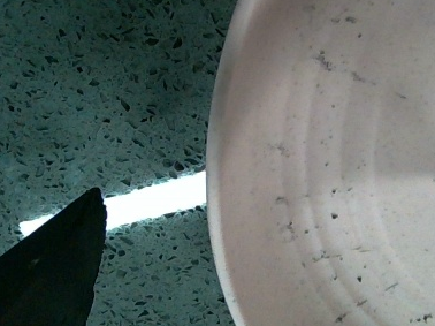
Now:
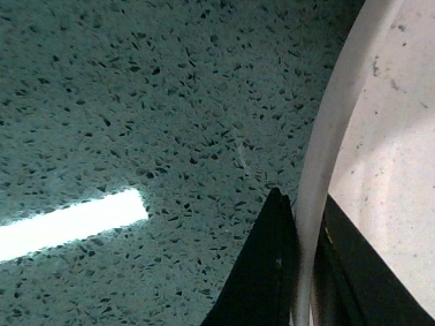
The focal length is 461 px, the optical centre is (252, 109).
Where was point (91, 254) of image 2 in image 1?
[121, 253]
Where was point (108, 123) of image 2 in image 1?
[127, 107]
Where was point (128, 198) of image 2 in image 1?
[156, 193]
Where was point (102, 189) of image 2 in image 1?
[127, 182]
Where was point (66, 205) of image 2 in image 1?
hidden
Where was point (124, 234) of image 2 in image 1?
[156, 233]
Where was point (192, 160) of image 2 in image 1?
hidden
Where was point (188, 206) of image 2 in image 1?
hidden
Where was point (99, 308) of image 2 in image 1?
[135, 311]
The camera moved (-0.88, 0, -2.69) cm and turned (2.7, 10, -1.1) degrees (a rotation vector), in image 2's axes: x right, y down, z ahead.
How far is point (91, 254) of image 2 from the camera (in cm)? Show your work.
In image 1: (121, 253)
Lens distortion: small
Corrected for the turn = (121, 253) rotated by (-2.7, -10, 1.1) degrees = (22, 285)
Disparity in x = 22 - 91 = -69 px
Pixels from centre = 22 - 252 = -230 px
Depth = (focal length * move right - pixels from centre * move ahead) / disparity = (461 * (-0.88) - (-230) * (-2.69)) / (-69) = (-405.68 - 618.7) / (-69) = -1024.38 / (-69) = 14.8 cm
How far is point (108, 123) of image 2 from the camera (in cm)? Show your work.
In image 1: (127, 107)
Lens distortion: small
Corrected for the turn = (127, 107) rotated by (-2.7, -10, 1.1) degrees = (35, 126)
Disparity in x = 35 - 108 = -73 px
Pixels from centre = 35 - 252 = -217 px
Depth = (focal length * move right - pixels from centre * move ahead) / disparity = (461 * (-0.88) - (-217) * (-2.69)) / (-73) = (-405.68 - 583.73) / (-73) = -989.41 / (-73) = 13.6 cm
